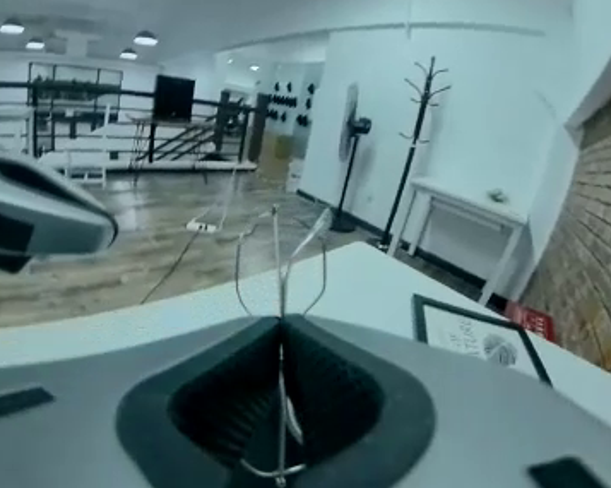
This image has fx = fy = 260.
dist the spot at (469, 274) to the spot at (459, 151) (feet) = 3.4
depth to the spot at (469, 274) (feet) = 6.9
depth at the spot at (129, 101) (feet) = 9.4
